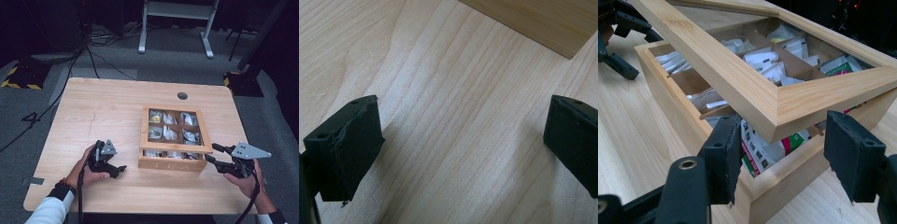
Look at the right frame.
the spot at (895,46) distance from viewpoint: 1.753m
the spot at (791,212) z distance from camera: 0.189m
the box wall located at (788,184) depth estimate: 0.152m
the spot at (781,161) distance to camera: 0.142m
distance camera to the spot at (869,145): 0.066m
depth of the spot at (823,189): 0.205m
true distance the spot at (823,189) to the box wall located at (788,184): 0.077m
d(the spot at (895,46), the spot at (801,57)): 2.022m
